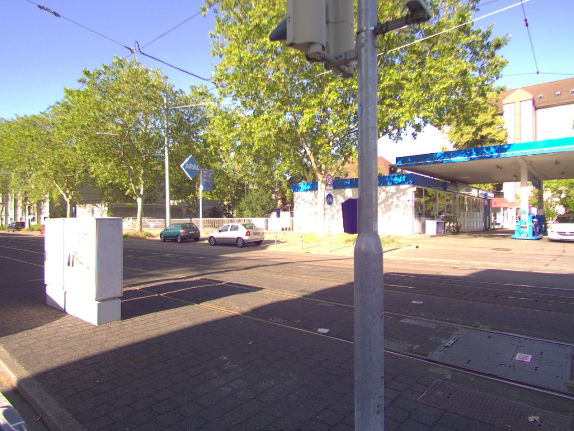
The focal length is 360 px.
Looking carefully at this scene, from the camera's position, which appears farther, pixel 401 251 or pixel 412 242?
pixel 412 242

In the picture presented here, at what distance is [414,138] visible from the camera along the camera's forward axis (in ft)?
68.3

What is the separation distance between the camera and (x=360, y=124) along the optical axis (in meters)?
1.86

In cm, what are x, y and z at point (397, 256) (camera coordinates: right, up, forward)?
(470, -170, 1552)

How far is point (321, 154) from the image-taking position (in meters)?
20.7

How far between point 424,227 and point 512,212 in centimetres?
3134

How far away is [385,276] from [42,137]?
4345 cm

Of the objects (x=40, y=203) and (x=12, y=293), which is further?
(x=40, y=203)

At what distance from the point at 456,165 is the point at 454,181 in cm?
994

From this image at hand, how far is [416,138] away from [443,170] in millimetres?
5701

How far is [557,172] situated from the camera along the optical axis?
27.3 m

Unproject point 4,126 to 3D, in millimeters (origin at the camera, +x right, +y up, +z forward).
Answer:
(-41281, 12615, 50529)

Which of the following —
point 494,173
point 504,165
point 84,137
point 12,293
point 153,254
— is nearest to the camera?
point 12,293

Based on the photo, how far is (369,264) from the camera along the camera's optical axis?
1170 centimetres

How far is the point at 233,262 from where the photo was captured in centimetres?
1191

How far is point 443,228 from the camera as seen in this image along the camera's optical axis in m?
24.7

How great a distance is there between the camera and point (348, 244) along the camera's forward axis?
1979 centimetres

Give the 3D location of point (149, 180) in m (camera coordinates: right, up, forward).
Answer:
(-14.56, 3.53, 37.17)

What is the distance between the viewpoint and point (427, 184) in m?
25.0

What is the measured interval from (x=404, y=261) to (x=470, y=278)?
17.2 ft

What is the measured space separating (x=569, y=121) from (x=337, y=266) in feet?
167

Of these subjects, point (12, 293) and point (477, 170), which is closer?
point (12, 293)

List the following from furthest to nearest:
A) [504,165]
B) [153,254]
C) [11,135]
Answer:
[11,135]
[504,165]
[153,254]
